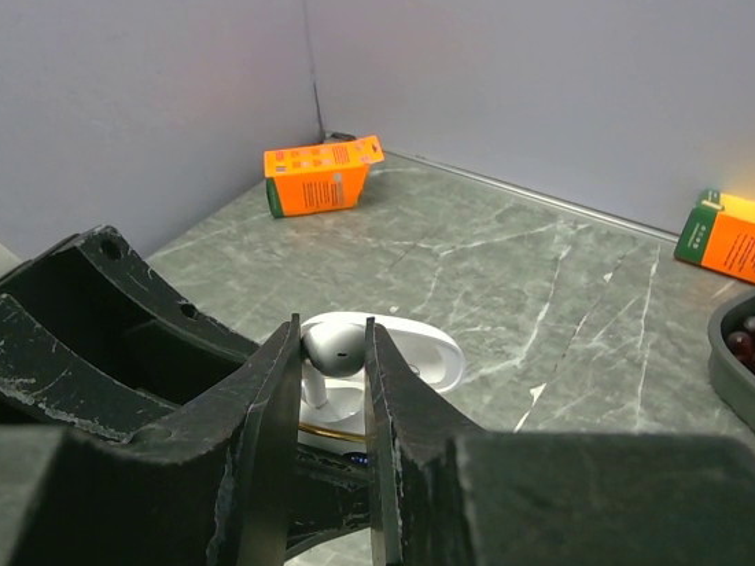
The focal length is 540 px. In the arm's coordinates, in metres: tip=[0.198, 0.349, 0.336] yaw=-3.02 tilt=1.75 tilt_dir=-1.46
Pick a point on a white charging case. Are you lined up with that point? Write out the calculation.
White charging case: at (334, 426)
Where the gripper would land, going straight down: (332, 336)
Error right in the picture ≈ -0.002 m
Error up in the picture ≈ -0.012 m
Picture right, in the arm's axes = (cos(yaw), sin(yaw)) = (cos(-3.02), sin(-3.02)) = (-0.993, -0.121)
Picture up, in the arm's axes = (-sin(yaw), cos(yaw)) = (0.121, -0.993)
Move = error right * picture right + error up * picture up = -0.002 * (-0.993, -0.121) + (-0.012) * (0.121, -0.993) = (0.001, 0.012) m
New position = tip + move = (0.198, 0.349) + (0.001, 0.012) = (0.199, 0.361) m
Distance to move = sqrt(0.001^2 + 0.012^2) = 0.012 m
Lined up (within 0.02 m)? 0.012 < 0.02, so yes
